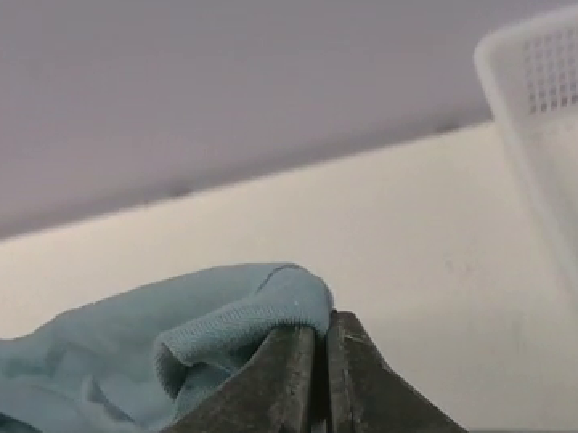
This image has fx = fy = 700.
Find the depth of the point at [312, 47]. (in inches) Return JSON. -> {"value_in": 26.1}
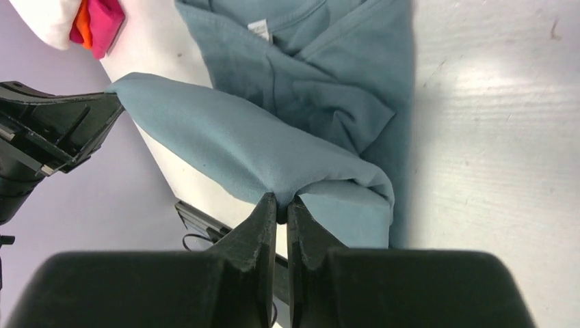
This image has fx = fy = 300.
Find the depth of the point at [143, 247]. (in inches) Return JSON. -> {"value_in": 32.2}
